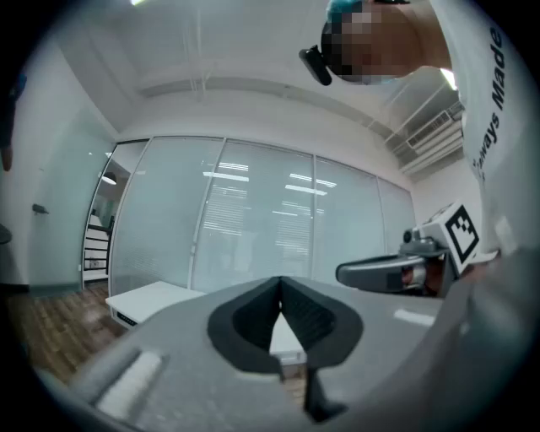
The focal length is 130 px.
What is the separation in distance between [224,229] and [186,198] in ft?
1.633

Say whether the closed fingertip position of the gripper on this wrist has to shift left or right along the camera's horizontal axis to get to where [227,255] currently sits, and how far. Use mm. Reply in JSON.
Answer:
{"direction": "left", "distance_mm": 414}

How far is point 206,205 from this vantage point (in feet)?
3.746

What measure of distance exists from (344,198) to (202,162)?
5.588ft

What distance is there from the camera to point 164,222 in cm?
102.8

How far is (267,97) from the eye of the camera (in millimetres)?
1663

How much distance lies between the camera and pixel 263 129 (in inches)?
57.63

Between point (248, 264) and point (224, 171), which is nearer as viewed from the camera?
point (248, 264)

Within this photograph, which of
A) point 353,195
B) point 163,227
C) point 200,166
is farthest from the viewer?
point 353,195

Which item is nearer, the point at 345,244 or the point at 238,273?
the point at 238,273

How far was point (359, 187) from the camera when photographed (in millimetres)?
1515

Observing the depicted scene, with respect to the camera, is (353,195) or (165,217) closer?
(165,217)

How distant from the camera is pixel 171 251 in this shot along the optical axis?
98.1 centimetres

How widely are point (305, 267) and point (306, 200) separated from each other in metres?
0.691

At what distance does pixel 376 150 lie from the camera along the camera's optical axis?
71.80 inches

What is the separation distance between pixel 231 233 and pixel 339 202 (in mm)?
1233

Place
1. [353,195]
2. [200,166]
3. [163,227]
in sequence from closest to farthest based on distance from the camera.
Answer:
1. [163,227]
2. [200,166]
3. [353,195]

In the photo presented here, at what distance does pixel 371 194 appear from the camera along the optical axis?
5.030ft

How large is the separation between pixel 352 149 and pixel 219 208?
81.01 inches

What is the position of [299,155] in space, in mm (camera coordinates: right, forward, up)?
(333, 1461, 742)

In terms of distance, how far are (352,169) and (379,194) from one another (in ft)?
1.900

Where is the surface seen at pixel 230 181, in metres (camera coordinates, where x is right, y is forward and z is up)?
(-0.429, 1.239, 0.349)

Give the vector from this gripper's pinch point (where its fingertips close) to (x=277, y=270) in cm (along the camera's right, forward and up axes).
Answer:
(3.2, 100.5, -44.8)

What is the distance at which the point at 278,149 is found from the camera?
142.7 cm

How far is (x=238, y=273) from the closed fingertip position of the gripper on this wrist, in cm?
109.7

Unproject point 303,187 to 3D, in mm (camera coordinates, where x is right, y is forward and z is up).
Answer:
(334, 1355, 310)

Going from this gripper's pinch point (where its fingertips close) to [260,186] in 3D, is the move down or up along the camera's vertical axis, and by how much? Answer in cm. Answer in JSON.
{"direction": "up", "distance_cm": 36.1}
